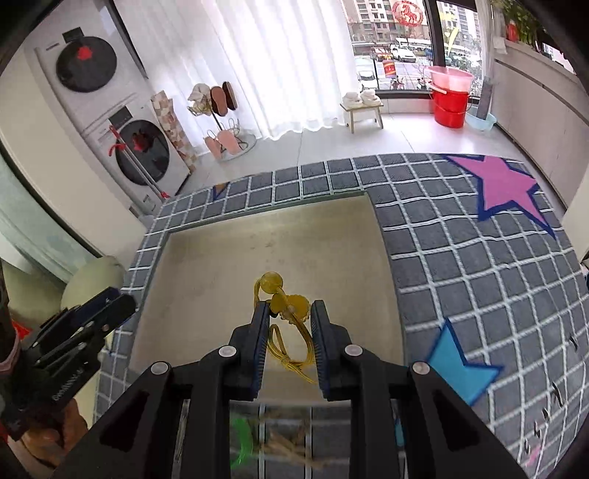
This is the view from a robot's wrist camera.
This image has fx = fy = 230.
What's the depth of pixel [349, 377] in this frame? I need it in cm. Just the number.
6.5
Depth reading at pixel [252, 292]? I need it in cm. Just the number.
24.4
How far is pixel [449, 115] from where the picture was taken? I need it in cm. Just the number.
110.4
Check whether the distance from the camera to pixel [200, 338] exceeds 60 centimetres. (yes/no)
No
Which is further into the scene, pixel [444, 159] or pixel [368, 356]?
pixel [444, 159]
Depth reading at pixel [105, 330]? I need it in cm. Just the number.
12.0
